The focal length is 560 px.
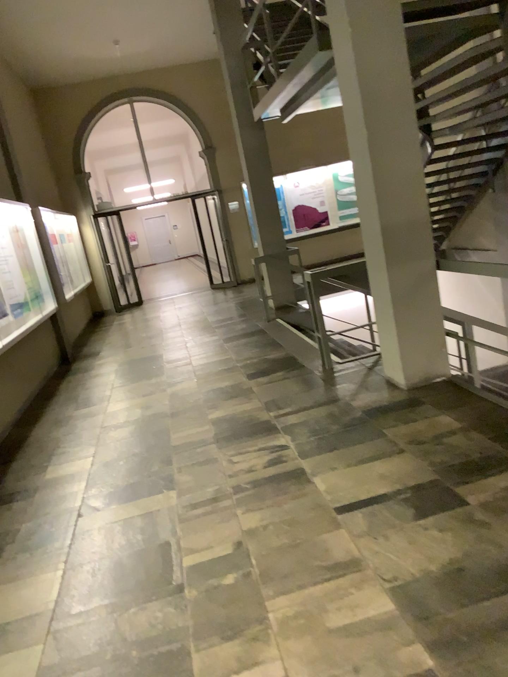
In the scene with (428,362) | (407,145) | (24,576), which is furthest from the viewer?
(428,362)

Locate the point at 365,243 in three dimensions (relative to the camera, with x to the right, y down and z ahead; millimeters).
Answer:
(813, -635, 4059)

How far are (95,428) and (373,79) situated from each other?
133 inches

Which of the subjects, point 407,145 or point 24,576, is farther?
point 407,145

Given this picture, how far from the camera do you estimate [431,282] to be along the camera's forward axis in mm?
4086

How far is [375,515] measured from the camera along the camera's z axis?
8.68 feet

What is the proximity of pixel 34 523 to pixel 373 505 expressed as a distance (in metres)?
1.97

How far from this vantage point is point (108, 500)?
3.38 meters

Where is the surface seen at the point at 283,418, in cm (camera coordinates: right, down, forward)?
(22, 64, 413)

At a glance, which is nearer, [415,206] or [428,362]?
[415,206]

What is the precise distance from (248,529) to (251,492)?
0.38 metres

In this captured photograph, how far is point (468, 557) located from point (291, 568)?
717mm

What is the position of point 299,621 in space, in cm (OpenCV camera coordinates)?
(17, 107, 207)

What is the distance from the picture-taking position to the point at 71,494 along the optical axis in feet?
11.8

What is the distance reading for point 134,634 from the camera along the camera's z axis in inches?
85.7

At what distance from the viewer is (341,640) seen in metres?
1.94

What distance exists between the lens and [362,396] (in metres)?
4.19

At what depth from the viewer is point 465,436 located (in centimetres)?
325

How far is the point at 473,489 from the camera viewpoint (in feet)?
8.85

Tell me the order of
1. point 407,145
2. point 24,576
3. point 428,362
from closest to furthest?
1. point 24,576
2. point 407,145
3. point 428,362

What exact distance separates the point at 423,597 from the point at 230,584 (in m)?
0.79

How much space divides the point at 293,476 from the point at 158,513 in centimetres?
78
